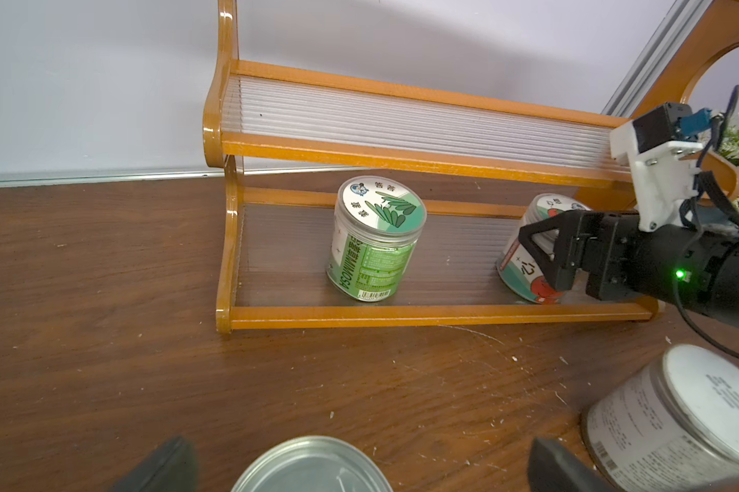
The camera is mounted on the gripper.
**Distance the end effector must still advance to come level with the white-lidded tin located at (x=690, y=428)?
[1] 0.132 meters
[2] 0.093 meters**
[2]

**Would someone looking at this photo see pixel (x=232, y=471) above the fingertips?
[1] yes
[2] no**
[2]

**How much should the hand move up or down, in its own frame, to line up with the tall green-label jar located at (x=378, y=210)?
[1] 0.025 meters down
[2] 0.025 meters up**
[1]

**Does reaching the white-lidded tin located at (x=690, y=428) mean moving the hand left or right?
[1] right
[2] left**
[1]

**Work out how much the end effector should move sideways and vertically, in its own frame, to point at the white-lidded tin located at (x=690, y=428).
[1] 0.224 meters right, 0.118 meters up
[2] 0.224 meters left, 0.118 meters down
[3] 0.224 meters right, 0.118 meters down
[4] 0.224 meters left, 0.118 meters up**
[3]

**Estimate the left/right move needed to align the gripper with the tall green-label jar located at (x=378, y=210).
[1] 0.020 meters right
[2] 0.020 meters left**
[1]

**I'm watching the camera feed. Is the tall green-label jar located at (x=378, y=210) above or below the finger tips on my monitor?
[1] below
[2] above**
[2]

